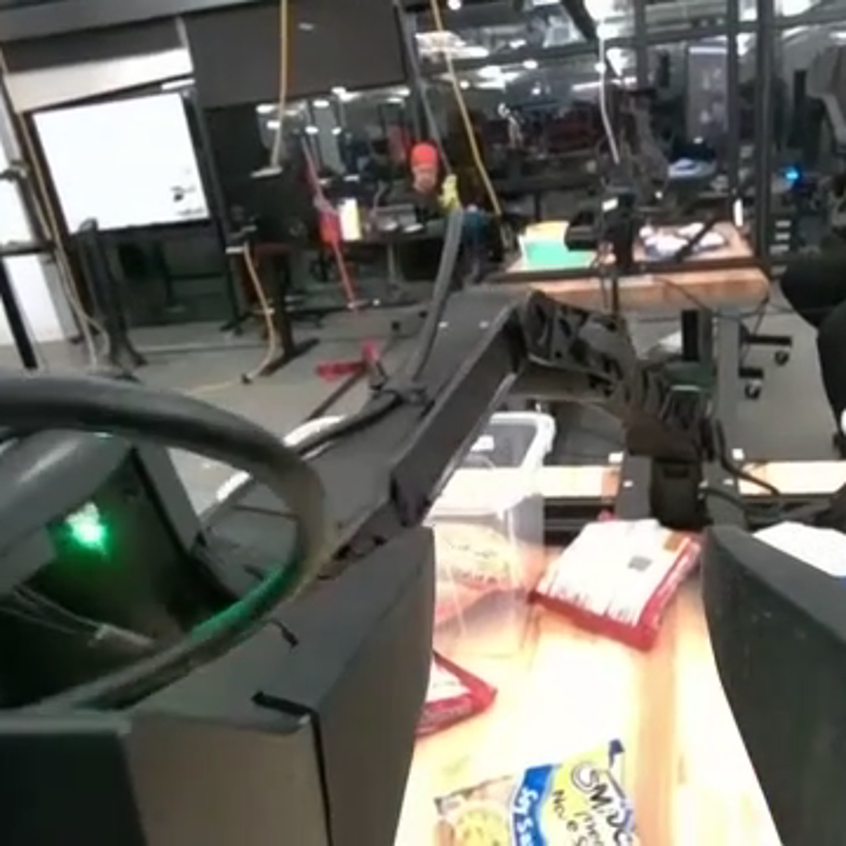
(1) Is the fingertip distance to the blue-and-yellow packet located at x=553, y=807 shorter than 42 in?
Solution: Yes
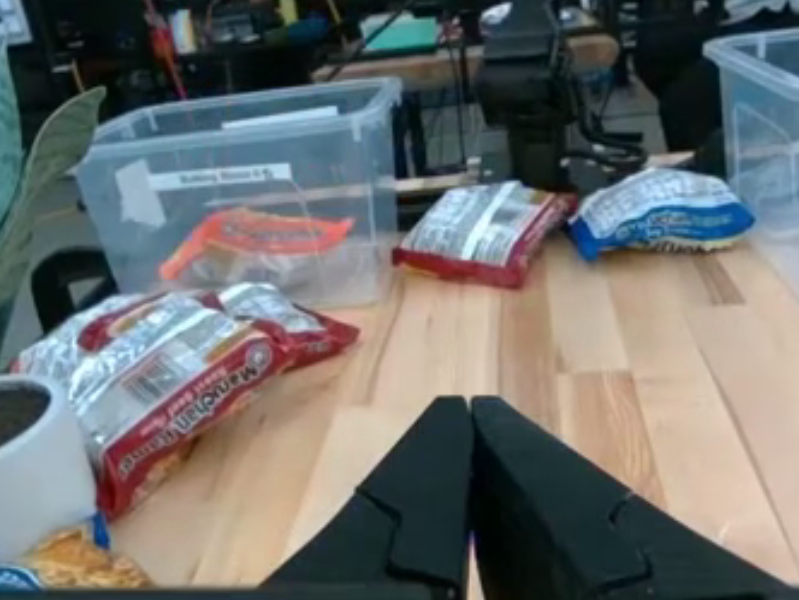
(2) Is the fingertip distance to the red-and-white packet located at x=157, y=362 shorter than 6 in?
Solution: No
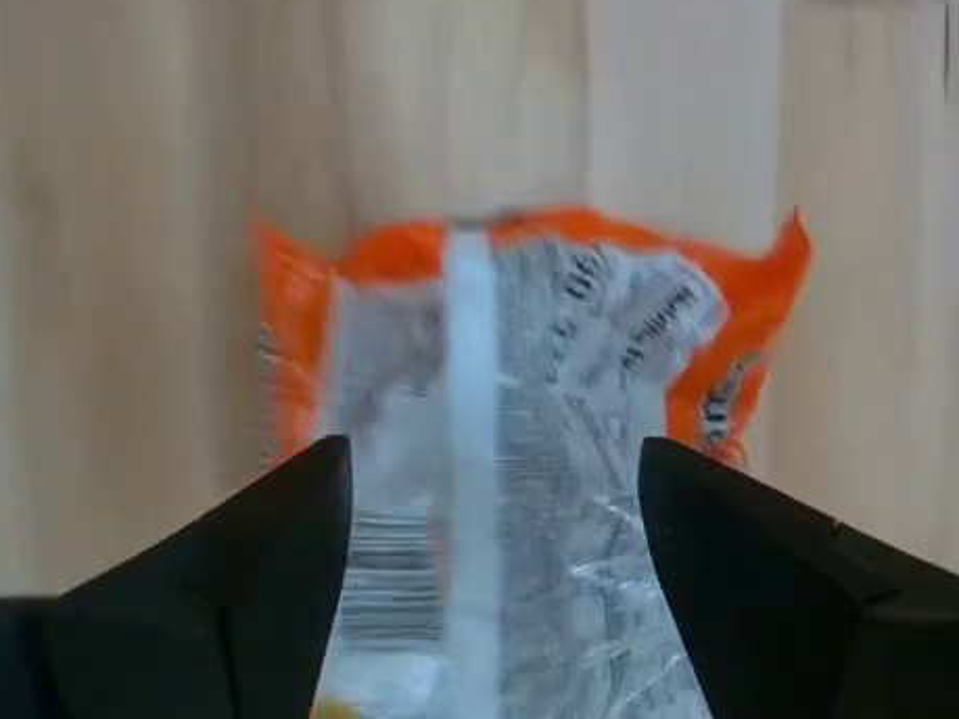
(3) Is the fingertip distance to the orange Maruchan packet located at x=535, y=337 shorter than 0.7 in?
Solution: No
